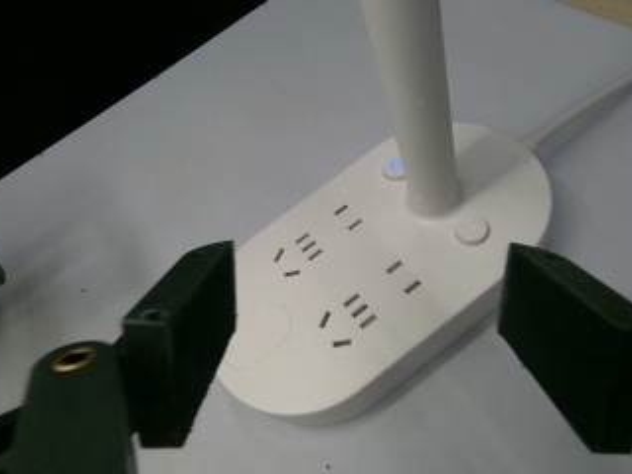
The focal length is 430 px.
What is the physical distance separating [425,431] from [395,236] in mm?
86

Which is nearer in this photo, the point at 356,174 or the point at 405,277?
the point at 405,277

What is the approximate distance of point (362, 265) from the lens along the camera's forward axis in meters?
0.198

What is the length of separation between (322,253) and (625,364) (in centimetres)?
15.2

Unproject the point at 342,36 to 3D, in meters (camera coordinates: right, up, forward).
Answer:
(0.022, 0.163, 0.347)

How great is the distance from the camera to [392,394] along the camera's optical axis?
194mm

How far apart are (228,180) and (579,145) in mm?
218

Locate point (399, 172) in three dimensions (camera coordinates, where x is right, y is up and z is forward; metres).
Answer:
(0.042, 0.032, 0.215)

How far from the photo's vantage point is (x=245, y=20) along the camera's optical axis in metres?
0.412

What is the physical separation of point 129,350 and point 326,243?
146 millimetres

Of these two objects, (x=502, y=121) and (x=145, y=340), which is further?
(x=502, y=121)

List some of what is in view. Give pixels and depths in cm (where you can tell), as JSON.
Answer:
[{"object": "blue button", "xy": [394, 168]}, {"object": "plain round button", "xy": [471, 232], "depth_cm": 18.6}, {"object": "post", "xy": [415, 97], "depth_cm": 14.1}]

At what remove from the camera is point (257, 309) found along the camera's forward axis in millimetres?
205

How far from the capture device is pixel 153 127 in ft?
1.210

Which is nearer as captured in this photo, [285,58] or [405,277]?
[405,277]

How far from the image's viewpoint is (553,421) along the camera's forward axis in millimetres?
167

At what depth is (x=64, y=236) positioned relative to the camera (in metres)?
0.332

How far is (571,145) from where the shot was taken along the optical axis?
0.228m
